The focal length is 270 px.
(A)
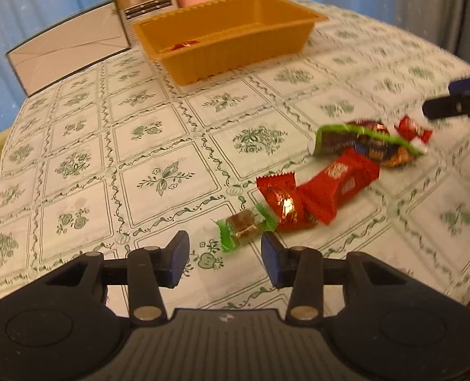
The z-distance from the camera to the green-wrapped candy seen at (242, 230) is 18.5 centimeters.
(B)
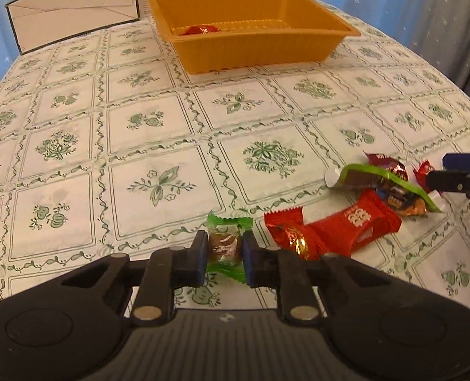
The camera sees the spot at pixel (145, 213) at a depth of 19.5 centimeters.
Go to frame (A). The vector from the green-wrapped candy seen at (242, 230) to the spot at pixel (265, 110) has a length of 16.2 centimeters.
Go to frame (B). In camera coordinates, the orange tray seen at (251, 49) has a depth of 29.1 centimeters.
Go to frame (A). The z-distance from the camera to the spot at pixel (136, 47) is 50.1 centimeters.
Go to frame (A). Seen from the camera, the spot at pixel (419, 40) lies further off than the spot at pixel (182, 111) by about 8.7 centimeters.
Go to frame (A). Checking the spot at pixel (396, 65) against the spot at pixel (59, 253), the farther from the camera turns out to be the spot at pixel (396, 65).
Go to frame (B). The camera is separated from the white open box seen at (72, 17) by 37.2 centimeters.
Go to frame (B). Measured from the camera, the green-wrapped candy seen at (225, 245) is 14.0 centimeters away.
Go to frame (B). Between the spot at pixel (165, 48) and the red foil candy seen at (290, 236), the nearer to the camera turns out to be the red foil candy seen at (290, 236).
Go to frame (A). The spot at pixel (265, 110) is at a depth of 29.1 centimeters.
